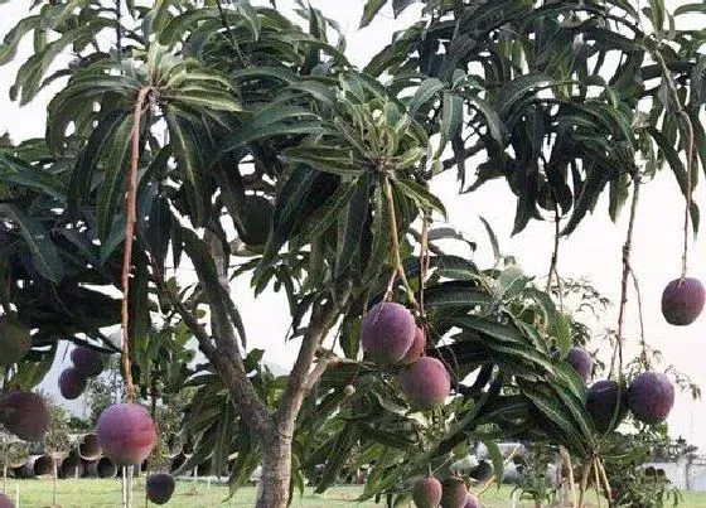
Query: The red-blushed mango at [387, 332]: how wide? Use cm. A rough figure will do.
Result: 9 centimeters
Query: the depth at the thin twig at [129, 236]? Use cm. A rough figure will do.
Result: 241 centimeters
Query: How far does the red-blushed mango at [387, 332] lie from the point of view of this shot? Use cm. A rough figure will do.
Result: 279 centimeters
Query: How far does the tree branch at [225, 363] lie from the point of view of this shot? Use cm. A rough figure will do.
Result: 360 centimeters
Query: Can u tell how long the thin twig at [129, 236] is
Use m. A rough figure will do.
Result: 0.46 meters
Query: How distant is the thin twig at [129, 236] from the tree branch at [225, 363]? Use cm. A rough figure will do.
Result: 122 centimeters
